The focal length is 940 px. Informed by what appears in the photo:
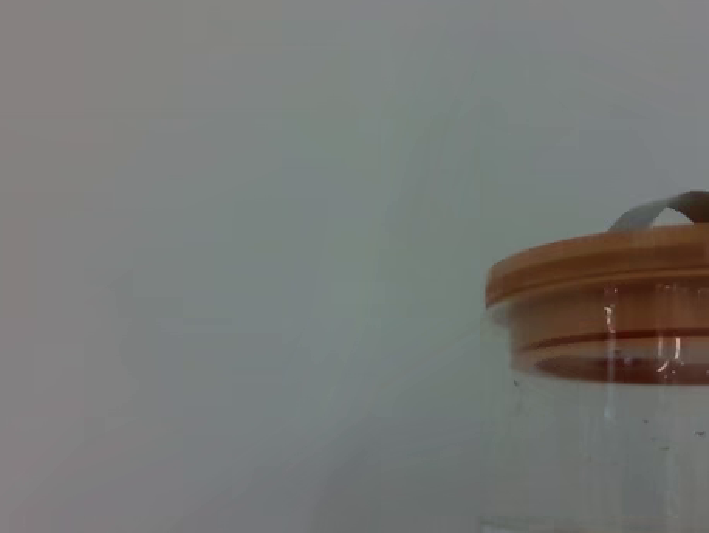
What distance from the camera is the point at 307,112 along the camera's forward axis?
45.0 cm

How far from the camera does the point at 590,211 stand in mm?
458

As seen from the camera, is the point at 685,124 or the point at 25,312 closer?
the point at 25,312

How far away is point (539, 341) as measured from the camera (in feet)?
1.005

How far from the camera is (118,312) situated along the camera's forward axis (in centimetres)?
41.6

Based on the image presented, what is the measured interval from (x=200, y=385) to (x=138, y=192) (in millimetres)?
92

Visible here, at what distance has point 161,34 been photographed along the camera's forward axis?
0.448 metres

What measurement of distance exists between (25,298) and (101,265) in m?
0.034

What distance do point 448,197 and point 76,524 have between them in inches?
8.67

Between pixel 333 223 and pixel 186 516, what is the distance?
5.74 inches

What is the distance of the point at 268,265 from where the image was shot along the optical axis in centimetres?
43.0

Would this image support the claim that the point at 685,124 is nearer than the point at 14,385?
No

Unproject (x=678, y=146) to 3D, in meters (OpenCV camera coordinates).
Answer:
(0.161, -0.060, 0.472)

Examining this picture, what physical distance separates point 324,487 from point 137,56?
0.706 ft

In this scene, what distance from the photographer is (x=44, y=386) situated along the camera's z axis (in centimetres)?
40.5

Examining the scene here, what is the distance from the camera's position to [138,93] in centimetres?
44.0

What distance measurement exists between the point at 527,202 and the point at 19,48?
0.245m

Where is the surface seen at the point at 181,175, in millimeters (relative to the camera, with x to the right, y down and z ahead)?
(-79, -41, 434)

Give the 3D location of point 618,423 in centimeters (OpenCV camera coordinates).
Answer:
(8.3, 5.0, 29.5)

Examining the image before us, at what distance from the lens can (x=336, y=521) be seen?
0.410m
